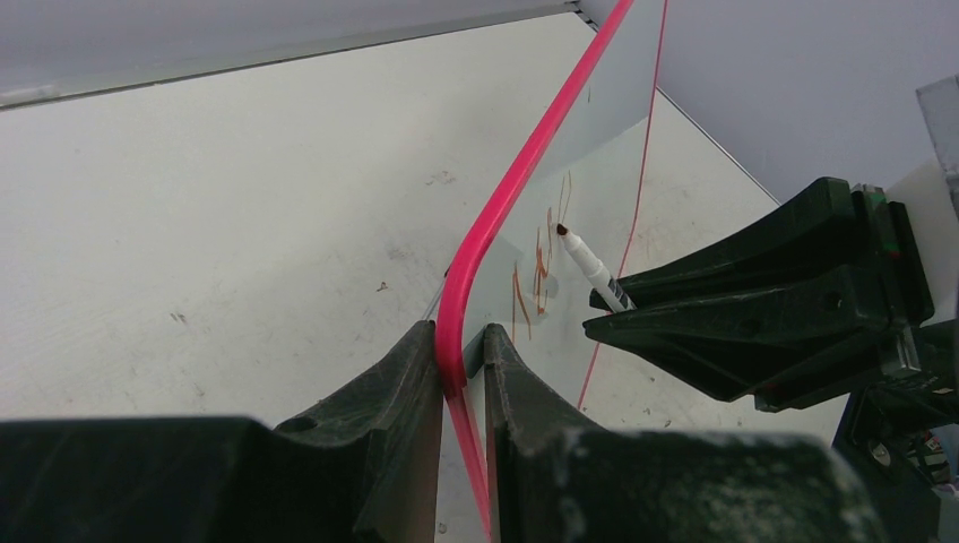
After going 0.03 metres forward, am I still short of the marker? Answer: yes
Side of the marker with respect to the end effector: left or right? Answer: The marker? right.
